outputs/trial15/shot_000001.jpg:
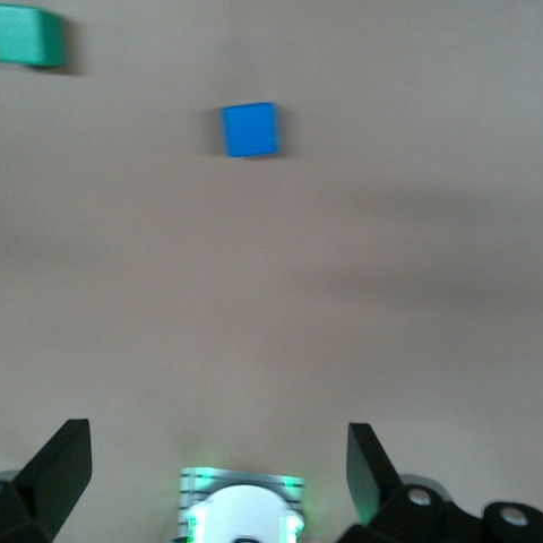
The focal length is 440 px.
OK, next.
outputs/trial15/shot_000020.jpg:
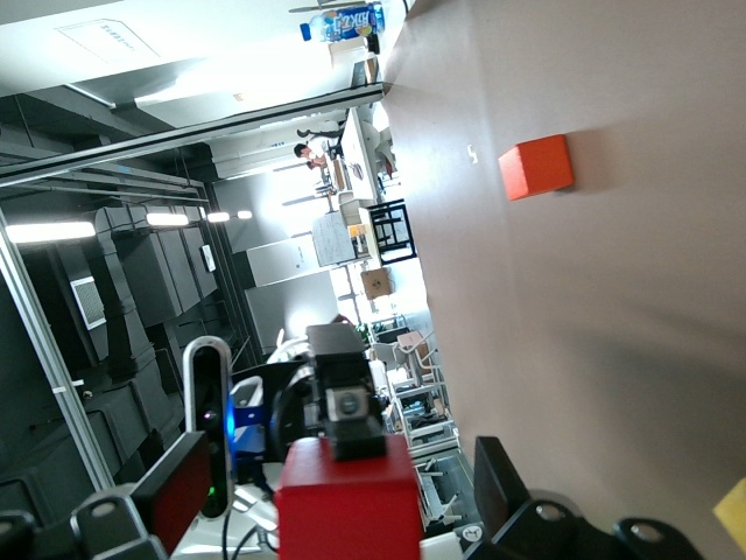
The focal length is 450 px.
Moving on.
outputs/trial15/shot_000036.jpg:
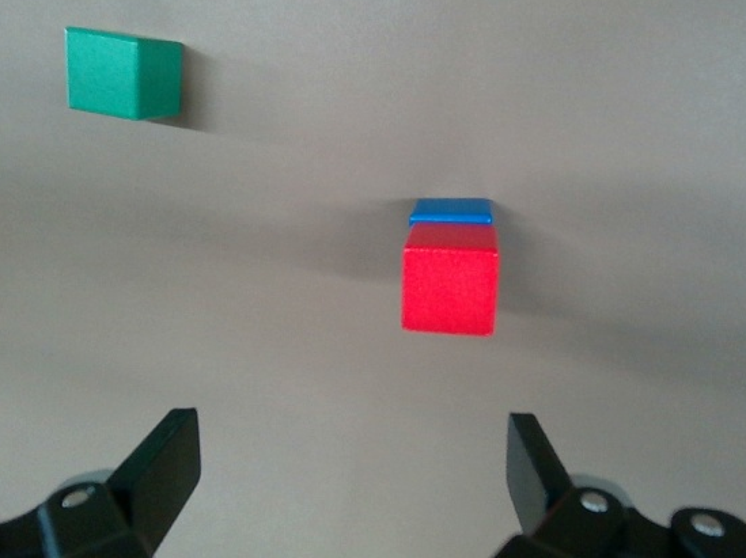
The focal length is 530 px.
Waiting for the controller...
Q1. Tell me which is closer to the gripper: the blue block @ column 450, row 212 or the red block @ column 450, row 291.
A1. red block

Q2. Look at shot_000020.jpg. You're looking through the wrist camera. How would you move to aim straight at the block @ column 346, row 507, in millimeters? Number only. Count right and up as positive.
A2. 1, -14

